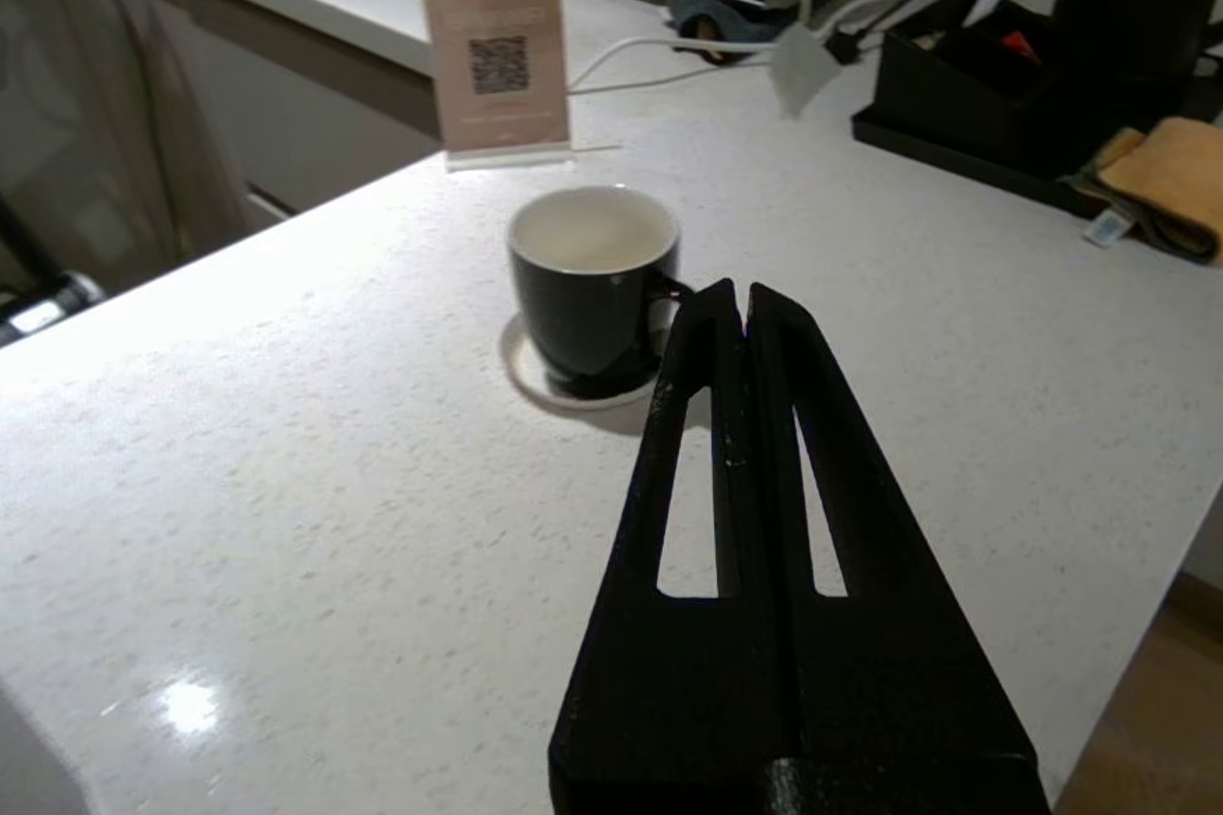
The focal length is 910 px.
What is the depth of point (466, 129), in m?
0.706
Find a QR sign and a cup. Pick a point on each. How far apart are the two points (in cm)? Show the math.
QR sign: at (498, 55), depth ≈ 67.5 cm
Cup: at (590, 236), depth ≈ 51.4 cm
Difference in the image plane ≈ 18.0 cm
Depth difference = 67.5 - 51.4 = 16.1 cm
Total distance = √(difference in the image plane² + depth difference²) = √(18.0² + 16.1²) = 24.1 cm
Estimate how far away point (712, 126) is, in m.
0.773
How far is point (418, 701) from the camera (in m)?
0.379
